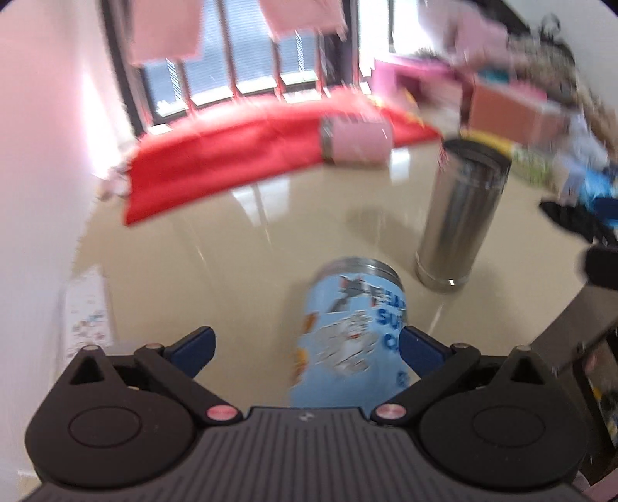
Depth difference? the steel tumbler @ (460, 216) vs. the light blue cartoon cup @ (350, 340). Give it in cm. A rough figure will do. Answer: About 6 cm.
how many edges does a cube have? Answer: A cube has 12 edges.
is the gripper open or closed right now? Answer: open
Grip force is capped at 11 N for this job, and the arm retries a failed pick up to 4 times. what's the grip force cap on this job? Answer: The grip force is capped at 11 N.
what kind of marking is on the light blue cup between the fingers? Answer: cartoon print with lettering
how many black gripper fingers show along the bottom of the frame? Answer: There are two black gripper fingers.
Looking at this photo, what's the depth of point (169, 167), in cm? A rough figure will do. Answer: About 50 cm.
